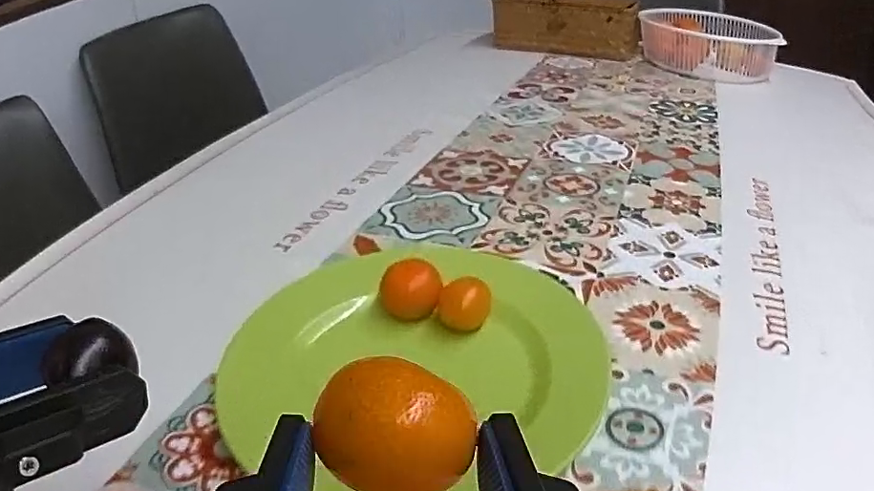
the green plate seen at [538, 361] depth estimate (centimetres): 33
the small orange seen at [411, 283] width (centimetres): 4
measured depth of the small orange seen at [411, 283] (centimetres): 36
